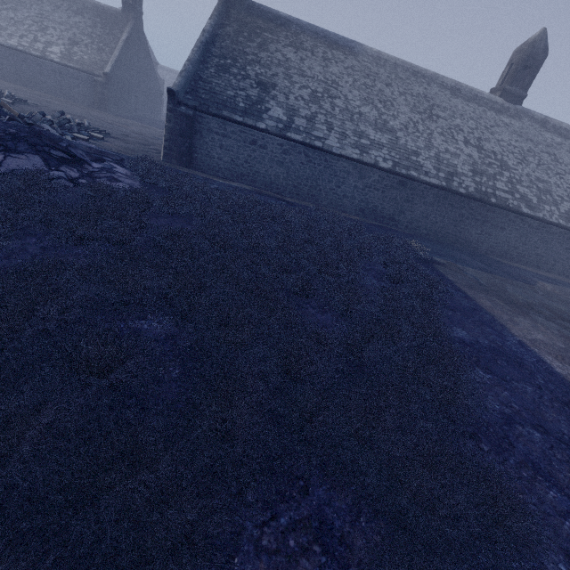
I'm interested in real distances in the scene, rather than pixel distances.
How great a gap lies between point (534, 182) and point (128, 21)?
127ft

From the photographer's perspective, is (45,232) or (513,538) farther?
(45,232)

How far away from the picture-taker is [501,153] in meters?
17.8

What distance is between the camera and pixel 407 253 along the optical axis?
11.3 metres

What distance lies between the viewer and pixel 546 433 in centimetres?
453

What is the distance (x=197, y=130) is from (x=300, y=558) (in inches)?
645

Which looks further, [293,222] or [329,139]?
[329,139]

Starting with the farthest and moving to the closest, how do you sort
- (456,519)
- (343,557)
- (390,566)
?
1. (456,519)
2. (343,557)
3. (390,566)

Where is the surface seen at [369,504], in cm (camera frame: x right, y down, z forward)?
(80, 210, 272)

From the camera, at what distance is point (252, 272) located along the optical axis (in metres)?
5.92

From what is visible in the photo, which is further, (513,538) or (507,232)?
(507,232)

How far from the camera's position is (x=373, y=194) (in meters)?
16.0

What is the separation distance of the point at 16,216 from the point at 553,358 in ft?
39.8

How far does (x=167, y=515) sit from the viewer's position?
2.08 m

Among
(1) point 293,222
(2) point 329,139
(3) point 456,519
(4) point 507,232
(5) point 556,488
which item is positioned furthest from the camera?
(4) point 507,232

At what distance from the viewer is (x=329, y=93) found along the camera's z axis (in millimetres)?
16000

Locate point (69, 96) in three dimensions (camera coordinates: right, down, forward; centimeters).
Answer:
(-2041, -1788, 2705)

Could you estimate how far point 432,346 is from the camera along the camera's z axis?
16.4 feet

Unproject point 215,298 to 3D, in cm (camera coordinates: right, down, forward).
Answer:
(-109, 22, 451)

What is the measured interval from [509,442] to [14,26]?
4362 centimetres

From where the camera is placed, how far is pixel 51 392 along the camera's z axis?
257 cm

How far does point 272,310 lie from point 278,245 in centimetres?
332

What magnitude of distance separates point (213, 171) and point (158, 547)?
15.9 m
